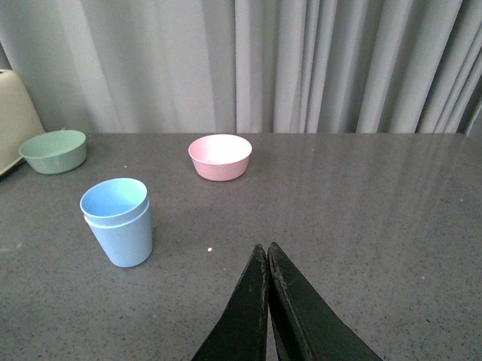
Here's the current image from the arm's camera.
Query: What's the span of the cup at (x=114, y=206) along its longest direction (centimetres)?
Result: Probably 11.4 cm.
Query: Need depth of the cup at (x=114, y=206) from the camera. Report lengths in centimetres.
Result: The depth is 39.5 cm.
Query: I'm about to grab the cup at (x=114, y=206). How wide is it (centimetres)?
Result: It's about 6.8 cm across.
